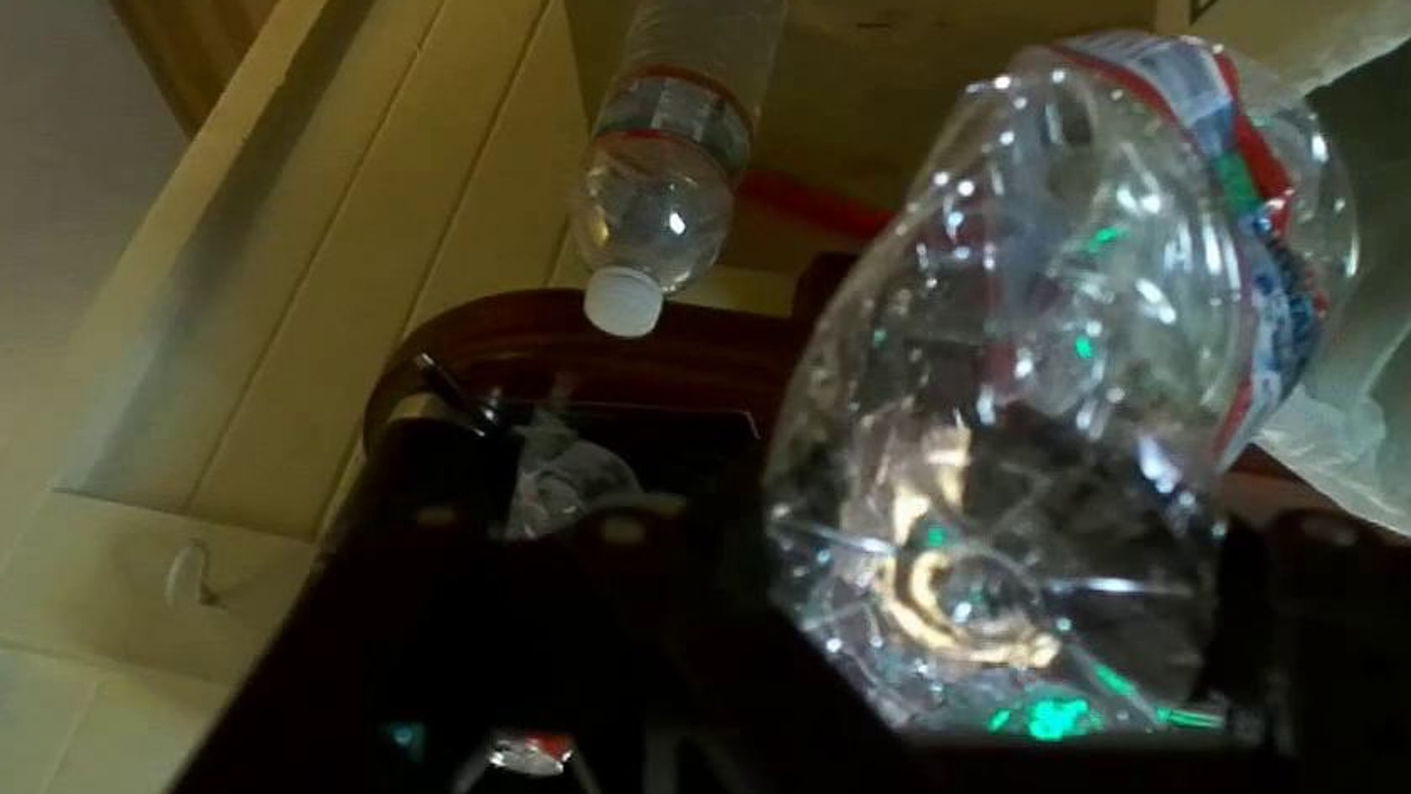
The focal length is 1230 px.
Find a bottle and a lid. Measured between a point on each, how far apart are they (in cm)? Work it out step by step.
Bottle: at (685, 96), depth ≈ 47.8 cm
Lid: at (626, 298), depth ≈ 45.3 cm
Offset across the image ≈ 8.2 cm
Depth offset = 47.8 - 45.3 = 2.5 cm
Total distance = √(offset across the image² + depth offset²) = √(8.2² + 2.5²) = 8.6 cm
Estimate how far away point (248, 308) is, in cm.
82.3
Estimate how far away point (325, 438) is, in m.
0.758
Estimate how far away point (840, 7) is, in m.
0.566
